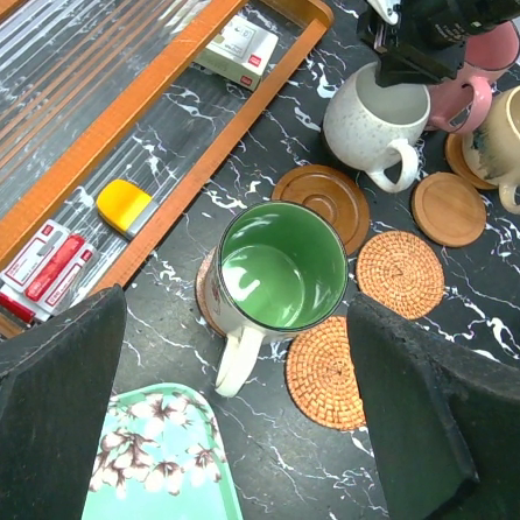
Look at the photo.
Input: Would lining up on the pink cup at (492, 53) mean heading right? True or false?
Output: True.
Input: The green ceramic mug at (276, 275), relative to the gripper: left side or right side?
Output: Right.
Input: Is the cream mug at (372, 124) to your left, gripper-wise? True or false?
Output: False.
Input: How far is the tan mug at (515, 147) from the end of the gripper fingers?
Output: 431 mm.
